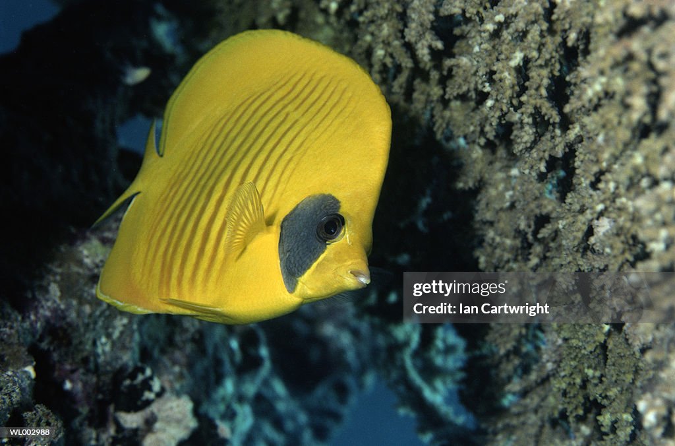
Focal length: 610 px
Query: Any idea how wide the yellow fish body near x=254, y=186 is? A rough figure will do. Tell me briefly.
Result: Probably around 14 cm.
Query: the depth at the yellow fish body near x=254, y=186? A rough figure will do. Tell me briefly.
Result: Somewhere near 24 cm.
